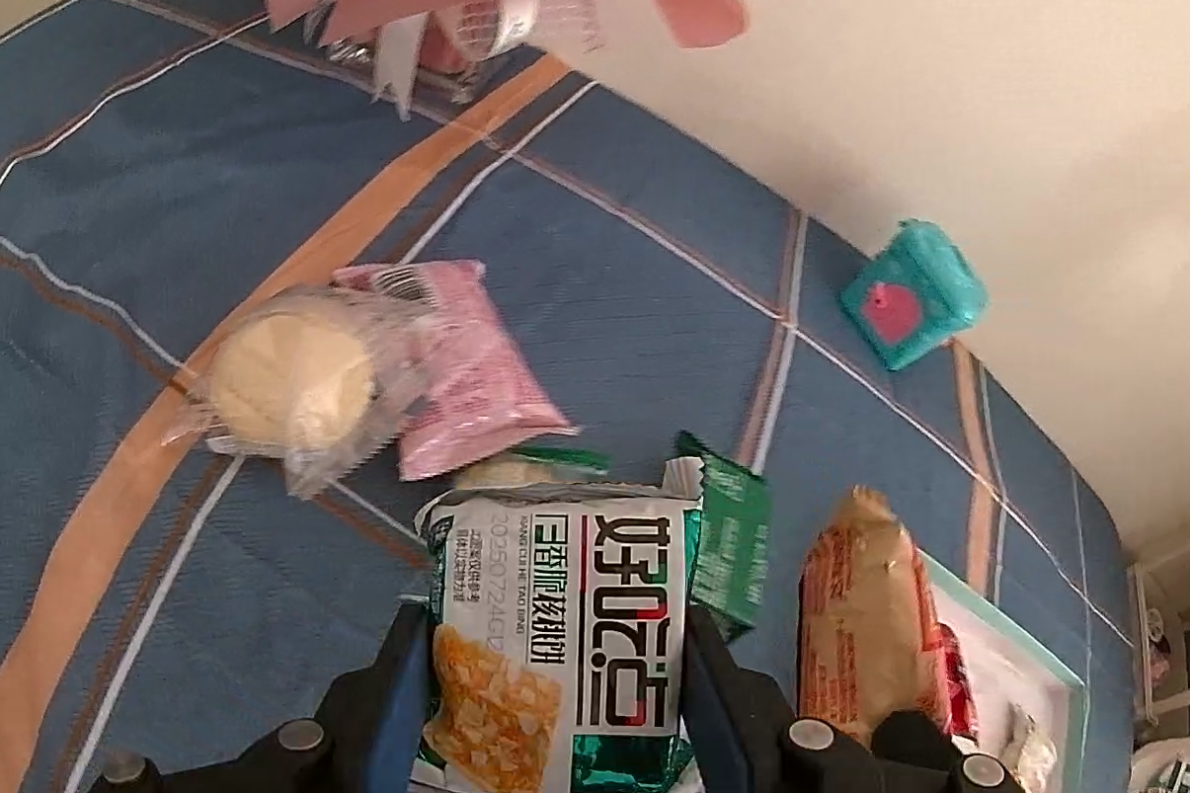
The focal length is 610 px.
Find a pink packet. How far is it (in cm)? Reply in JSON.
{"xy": [488, 399], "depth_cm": 21.0}
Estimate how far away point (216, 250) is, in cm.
23.4
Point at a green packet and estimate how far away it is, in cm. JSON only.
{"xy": [559, 587], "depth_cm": 11.4}
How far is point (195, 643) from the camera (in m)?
0.173
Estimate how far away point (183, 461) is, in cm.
19.6
